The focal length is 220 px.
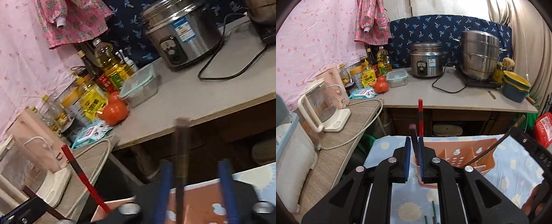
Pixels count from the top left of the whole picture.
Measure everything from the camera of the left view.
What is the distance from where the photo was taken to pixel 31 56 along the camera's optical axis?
37.07 inches

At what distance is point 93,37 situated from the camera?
1059 millimetres

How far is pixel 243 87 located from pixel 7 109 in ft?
2.76

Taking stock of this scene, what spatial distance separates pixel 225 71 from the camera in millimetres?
569

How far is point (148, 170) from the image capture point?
82.6 cm

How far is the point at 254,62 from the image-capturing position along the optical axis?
505mm

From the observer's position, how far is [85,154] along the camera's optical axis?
2.269 ft

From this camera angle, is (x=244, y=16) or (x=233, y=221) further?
(x=244, y=16)

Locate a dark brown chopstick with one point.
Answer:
(182, 159)

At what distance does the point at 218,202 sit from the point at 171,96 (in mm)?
501

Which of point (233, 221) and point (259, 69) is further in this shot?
point (259, 69)

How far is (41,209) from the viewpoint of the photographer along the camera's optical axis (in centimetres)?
19.0

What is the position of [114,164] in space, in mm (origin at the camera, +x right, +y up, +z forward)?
(-79, -164, 683)

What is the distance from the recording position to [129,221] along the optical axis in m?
0.07

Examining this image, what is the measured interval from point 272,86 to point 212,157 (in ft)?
1.29

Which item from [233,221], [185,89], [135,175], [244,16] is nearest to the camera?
[233,221]

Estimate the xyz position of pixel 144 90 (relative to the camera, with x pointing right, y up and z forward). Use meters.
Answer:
(0.022, 0.073, 0.747)

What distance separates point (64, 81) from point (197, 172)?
0.75m
